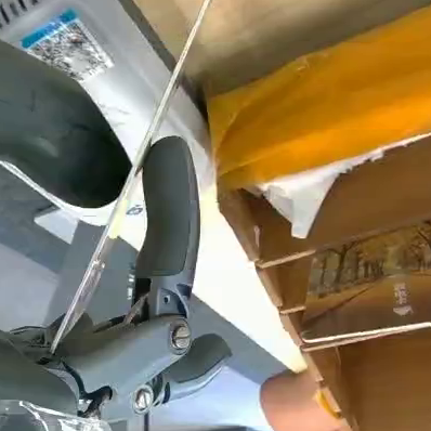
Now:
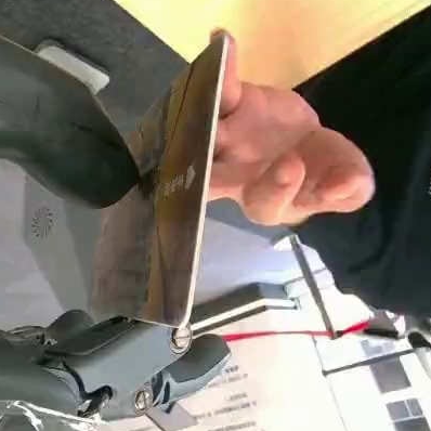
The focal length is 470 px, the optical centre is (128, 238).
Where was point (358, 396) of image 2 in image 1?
out of view
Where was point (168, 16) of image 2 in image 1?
[253, 318]
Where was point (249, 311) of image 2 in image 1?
out of view
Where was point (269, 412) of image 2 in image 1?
out of view
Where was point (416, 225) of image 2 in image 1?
out of view
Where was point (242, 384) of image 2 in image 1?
out of view
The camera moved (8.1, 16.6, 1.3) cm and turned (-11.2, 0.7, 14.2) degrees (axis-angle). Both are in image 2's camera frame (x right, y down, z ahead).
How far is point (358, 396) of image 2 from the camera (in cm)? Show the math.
In image 1: out of view, so can't triangulate
Estimated depth ≈ 572.0 cm
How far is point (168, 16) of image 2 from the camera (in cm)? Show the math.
In image 1: (253, 318)
Lens distortion: small
Corrected for the turn = (253, 318) rotated by (11.2, -0.7, -14.2) degrees = (250, 194)
Disparity in y = 194 − 16 = 178 px
Pixels from centre = 194 − 238 = -44 px
Depth = (focal length × move down − pixels from centre × move ahead) / disparity = (470 × 16.6 − (-44) × 1.3) / 178 = (7802 − (-57.2)) / 178 = 7859.2 / 178 = 44.2 cm
